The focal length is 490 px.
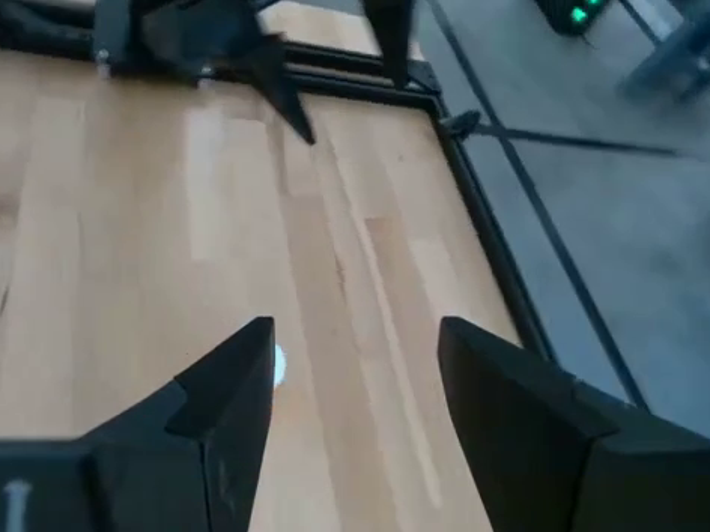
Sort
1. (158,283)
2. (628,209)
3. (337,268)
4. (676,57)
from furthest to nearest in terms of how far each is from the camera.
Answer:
(676,57) → (628,209) → (337,268) → (158,283)

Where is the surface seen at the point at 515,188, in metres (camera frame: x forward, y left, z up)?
(2.128, -0.671, 0.327)

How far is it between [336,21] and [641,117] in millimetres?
2834

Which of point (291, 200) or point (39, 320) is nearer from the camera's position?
point (39, 320)

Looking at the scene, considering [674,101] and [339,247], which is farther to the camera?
[674,101]

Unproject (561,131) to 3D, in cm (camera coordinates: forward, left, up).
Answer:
(254.8, -103.5, 67.8)

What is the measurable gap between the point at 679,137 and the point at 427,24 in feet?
5.32

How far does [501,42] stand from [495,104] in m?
0.63

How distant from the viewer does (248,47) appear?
0.762 feet

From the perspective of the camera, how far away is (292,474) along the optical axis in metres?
0.38

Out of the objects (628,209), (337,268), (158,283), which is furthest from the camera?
(628,209)

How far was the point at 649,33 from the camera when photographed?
3627mm

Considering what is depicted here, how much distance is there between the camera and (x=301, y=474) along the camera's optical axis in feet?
1.24

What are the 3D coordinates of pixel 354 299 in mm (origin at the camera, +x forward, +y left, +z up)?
(482, 2, -33)

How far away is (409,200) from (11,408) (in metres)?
0.44

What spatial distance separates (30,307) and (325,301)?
0.815ft

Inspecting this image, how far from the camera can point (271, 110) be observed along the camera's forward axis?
0.57m

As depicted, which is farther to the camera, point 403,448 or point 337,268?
point 337,268

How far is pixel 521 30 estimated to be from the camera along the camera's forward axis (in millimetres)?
2997

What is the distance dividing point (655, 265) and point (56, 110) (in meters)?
2.38

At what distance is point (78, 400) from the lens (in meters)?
0.34

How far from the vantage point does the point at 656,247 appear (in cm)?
230.3

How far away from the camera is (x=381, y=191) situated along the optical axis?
0.58 m
